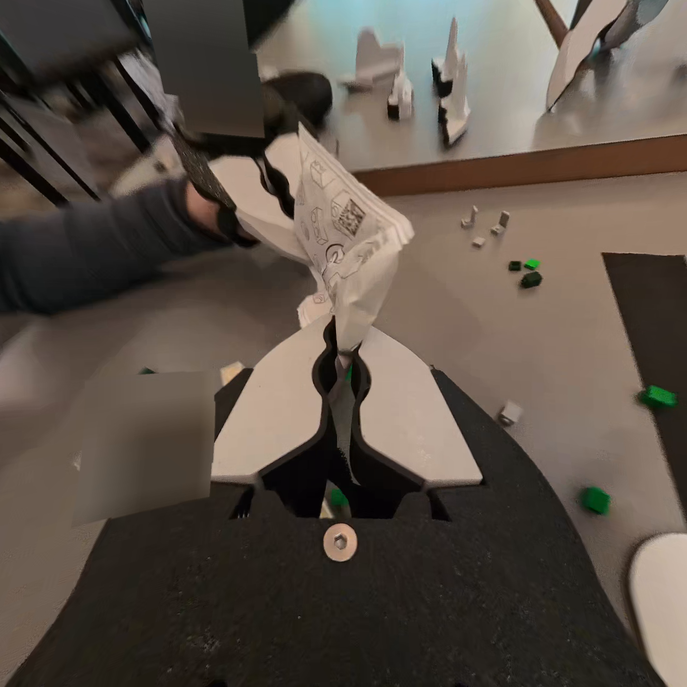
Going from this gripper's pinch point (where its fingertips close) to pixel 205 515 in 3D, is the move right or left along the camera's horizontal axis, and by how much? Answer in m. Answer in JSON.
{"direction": "left", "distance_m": 0.027}

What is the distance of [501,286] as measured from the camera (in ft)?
0.746

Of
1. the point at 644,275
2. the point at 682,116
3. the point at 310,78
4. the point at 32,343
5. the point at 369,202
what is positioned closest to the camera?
the point at 369,202

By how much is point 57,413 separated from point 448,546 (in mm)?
337

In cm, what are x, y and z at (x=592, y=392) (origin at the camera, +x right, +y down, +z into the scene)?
(15.1, 3.0, 17.5)

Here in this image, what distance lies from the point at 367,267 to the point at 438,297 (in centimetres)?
15.2

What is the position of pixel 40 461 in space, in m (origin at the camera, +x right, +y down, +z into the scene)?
(-0.241, 0.094, 0.229)

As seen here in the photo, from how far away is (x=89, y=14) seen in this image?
0.440m

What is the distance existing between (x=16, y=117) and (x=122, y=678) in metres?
2.316

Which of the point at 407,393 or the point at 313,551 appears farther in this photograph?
the point at 407,393

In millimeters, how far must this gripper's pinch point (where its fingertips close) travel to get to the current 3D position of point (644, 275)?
228

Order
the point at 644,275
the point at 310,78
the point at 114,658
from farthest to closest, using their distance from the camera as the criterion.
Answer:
the point at 310,78, the point at 644,275, the point at 114,658

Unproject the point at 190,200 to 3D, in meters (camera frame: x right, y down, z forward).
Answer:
(-0.132, -0.123, 0.249)

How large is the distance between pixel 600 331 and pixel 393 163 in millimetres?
238

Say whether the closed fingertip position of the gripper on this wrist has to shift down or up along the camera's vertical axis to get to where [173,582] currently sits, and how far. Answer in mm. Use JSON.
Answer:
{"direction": "down", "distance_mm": 47}

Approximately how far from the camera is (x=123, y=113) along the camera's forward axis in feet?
1.743

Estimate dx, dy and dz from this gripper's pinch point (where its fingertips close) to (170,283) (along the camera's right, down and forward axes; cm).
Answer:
(-19.1, -5.6, 17.3)

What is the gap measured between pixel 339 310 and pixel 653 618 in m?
0.186

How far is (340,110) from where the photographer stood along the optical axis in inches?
15.61

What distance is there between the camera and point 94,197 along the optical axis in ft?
5.678

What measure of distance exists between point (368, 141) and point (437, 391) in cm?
34.9

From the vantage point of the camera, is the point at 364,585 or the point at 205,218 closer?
the point at 364,585

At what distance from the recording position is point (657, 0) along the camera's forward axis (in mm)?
255

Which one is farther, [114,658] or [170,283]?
[170,283]

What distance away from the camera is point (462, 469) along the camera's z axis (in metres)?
0.065

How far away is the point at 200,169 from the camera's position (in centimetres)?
18.0

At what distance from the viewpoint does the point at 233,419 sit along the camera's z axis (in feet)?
0.253
